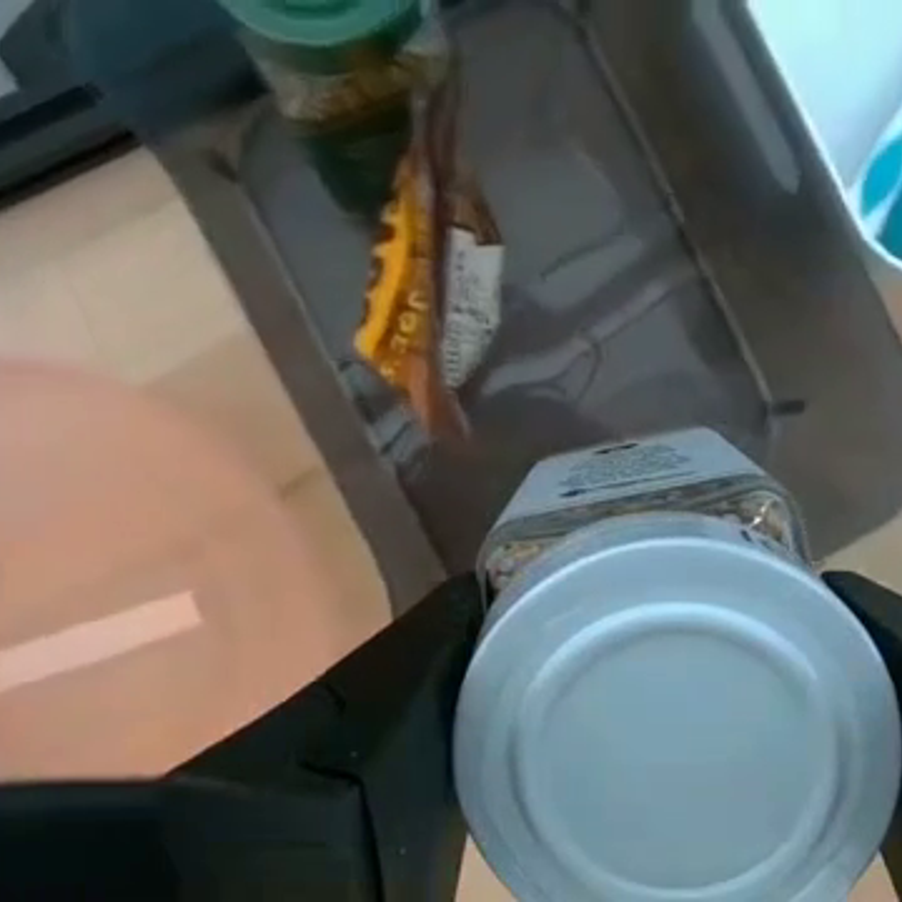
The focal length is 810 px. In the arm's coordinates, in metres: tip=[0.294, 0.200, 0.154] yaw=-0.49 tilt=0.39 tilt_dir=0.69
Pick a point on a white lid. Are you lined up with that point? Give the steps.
White lid: at (680, 717)
Where the gripper would land: (647, 600)
Offset right in the image ≈ -0.007 m (measured in the arm's xy plane; from this camera angle, the point appears right of the landing spot)
Offset up in the image ≈ -0.005 m
Image right, in the arm's axes = (cos(yaw), sin(yaw)) = (cos(-0.49), sin(-0.49)) = (0.882, -0.471)
Image up, in the arm's axes = (-sin(yaw), cos(yaw)) = (0.471, 0.882)
Move = offset right × image right + offset up × image up = -0.007 × (0.882, -0.471) + (-0.005) × (0.471, 0.882) = (-0.009, -0.001) m
Target = tip + move = (0.294, 0.200) + (-0.009, -0.001) = (0.285, 0.199) m
Distance to move = √((-0.009)² + (-0.001)²) = 0.009 m
Lined up (within 0.02 m)? 0.009 < 0.02, so yes
